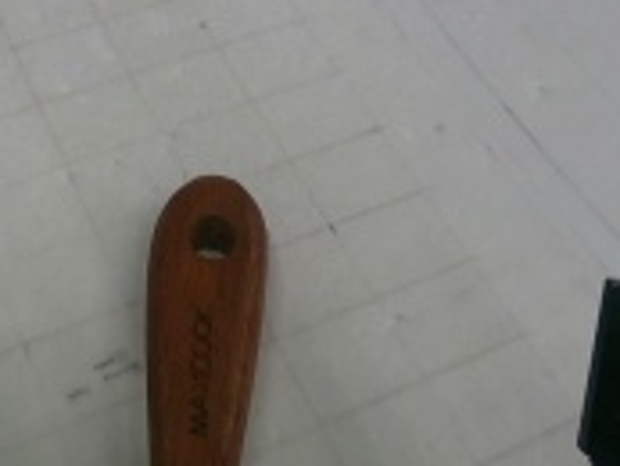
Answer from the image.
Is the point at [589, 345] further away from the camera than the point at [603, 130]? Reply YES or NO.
NO
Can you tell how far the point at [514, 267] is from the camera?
173 mm
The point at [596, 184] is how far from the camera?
189 mm
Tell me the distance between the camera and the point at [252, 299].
148 mm
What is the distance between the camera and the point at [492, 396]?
156 mm
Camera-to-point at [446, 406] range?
154 mm
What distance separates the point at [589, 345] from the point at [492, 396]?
24 mm
